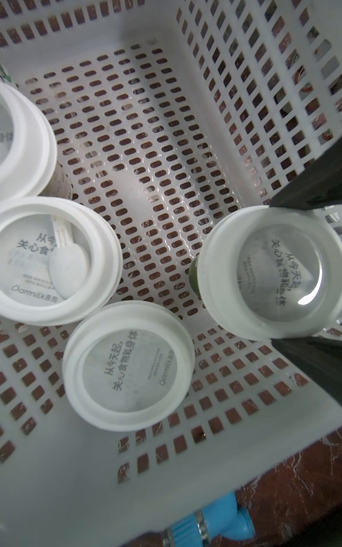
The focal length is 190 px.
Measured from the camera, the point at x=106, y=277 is 4.1 inches away.
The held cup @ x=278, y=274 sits 3.5 inches from the camera.
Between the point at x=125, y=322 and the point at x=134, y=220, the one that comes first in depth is the point at x=125, y=322.
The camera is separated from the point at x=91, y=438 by 4.7 inches.
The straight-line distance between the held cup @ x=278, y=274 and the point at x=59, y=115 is 8.6 inches.
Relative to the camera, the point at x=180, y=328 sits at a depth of 4.6 inches.
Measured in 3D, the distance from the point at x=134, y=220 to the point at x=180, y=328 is 4.5 inches.
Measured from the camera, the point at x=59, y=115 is 6.8 inches away.
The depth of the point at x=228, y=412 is 4.3 inches.
